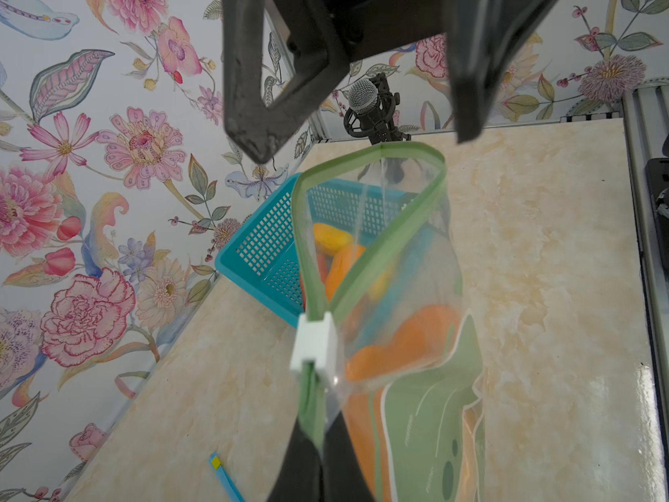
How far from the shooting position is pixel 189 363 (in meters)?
0.53

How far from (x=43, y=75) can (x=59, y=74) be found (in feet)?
0.06

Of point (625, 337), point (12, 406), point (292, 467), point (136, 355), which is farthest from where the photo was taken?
point (136, 355)

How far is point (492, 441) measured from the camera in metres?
0.32

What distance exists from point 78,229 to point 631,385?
764 mm

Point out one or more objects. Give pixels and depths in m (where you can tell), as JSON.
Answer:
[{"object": "teal basket", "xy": [266, 247], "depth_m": 0.585}, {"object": "white slider", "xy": [315, 343]}, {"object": "orange mango", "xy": [405, 343]}]

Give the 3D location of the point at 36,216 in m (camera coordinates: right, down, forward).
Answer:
(-0.449, -0.049, 0.399)

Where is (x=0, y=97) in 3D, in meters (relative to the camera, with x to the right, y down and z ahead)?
(-0.458, -0.196, 0.358)

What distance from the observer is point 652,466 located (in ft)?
0.92

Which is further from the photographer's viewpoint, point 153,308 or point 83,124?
point 153,308

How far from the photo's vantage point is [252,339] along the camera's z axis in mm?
511

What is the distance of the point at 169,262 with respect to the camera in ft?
1.89

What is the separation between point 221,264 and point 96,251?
20.8 cm

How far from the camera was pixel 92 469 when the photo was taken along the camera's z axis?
1.513ft

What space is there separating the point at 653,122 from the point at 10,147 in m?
1.02

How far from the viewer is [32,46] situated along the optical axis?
378mm

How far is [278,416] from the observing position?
0.41 m

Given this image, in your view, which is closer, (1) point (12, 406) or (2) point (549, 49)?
(1) point (12, 406)
